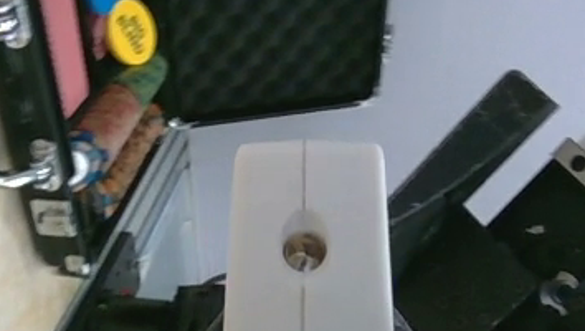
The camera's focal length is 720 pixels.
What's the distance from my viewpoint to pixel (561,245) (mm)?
I'd say 259mm.
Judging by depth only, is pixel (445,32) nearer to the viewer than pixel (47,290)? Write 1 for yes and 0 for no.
0
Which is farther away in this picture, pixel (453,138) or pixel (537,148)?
It would be pixel (537,148).
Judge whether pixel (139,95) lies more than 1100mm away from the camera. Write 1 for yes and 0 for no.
0
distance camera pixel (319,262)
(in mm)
Close to 91mm.
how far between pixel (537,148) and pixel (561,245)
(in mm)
About 571mm, straight-line.
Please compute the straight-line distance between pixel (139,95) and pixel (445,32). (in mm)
roughly 348mm
